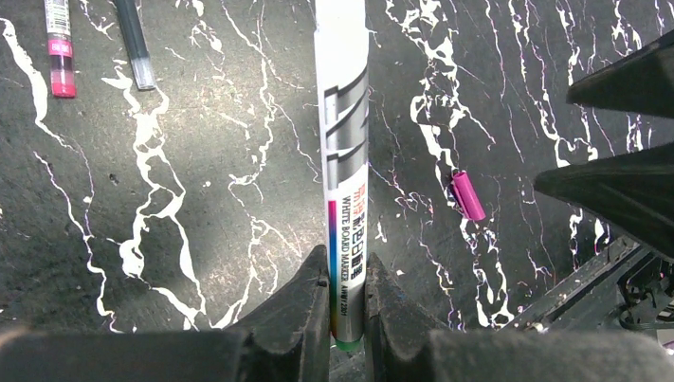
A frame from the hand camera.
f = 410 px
- further back: point (654, 275) or point (463, 31): point (654, 275)
- point (408, 31) camera range (inches): 12.0
- which nearer point (500, 50) or point (264, 292): point (264, 292)
